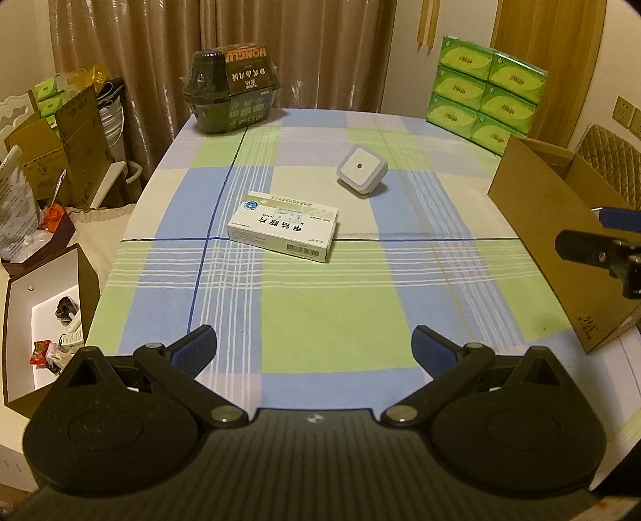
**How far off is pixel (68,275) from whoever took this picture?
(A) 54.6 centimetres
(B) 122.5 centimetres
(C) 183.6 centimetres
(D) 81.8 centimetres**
A

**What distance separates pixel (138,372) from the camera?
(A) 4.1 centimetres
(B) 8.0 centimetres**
B

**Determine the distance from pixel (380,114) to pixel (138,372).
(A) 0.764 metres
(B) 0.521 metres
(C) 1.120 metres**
A

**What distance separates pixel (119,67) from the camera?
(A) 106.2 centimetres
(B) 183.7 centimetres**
A

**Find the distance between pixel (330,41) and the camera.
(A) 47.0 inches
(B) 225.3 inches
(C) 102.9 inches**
A

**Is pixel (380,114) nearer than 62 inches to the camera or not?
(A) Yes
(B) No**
A

